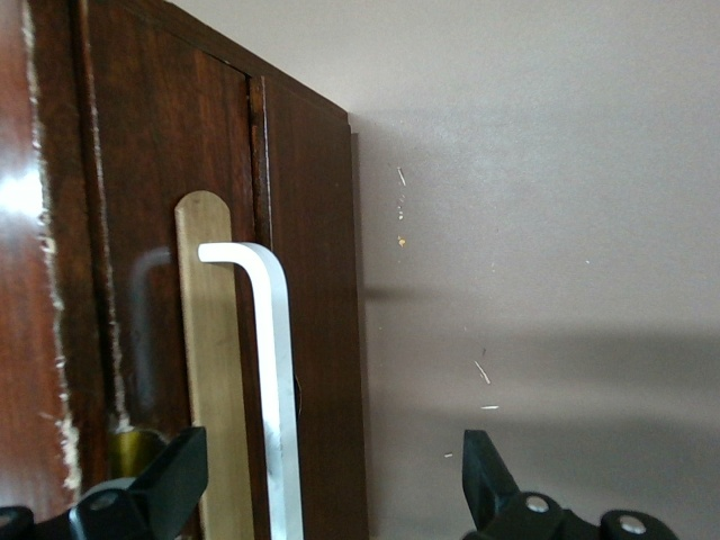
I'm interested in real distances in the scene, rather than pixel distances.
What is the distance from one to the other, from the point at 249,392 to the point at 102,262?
8.4 centimetres

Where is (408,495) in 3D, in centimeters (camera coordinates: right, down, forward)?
(3.3, 16.0, 31.5)

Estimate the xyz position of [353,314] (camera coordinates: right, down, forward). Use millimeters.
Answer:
(-7, 27, 303)

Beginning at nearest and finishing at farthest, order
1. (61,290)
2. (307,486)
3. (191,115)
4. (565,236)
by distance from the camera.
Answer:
1. (61,290)
2. (191,115)
3. (307,486)
4. (565,236)

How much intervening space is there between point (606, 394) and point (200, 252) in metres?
0.24

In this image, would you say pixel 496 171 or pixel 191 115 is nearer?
pixel 191 115

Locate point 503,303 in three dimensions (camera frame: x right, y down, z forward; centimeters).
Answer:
(8.9, 1.8, 27.8)

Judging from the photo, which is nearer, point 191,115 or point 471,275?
point 191,115

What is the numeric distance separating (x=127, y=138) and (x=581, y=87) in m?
0.24

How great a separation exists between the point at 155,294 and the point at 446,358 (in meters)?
0.20

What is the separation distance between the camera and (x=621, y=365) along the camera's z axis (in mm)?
256

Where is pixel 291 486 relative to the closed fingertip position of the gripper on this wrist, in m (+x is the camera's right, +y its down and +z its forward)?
(-0.018, 0.021, 0.006)

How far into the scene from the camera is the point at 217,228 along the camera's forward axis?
175 millimetres

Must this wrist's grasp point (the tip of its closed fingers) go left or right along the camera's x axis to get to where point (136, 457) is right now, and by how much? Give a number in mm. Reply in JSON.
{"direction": "left", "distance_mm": 65}

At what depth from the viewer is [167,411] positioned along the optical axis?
0.501ft

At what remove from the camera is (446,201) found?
0.29 m

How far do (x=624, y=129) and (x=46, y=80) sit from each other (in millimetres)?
268

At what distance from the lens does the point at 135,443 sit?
0.467ft

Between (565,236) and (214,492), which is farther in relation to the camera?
(565,236)

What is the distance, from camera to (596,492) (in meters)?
0.27

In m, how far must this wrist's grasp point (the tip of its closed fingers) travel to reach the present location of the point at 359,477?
0.16

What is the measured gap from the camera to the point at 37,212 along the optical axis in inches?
4.81

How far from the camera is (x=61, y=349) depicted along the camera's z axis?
0.410 feet

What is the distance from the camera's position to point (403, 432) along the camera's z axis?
31.2 centimetres

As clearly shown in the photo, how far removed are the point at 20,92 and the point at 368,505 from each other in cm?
32.2

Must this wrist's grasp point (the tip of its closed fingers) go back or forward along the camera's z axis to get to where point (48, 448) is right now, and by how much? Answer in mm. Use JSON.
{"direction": "back", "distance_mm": 34}

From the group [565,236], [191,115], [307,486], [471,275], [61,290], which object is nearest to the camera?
[61,290]
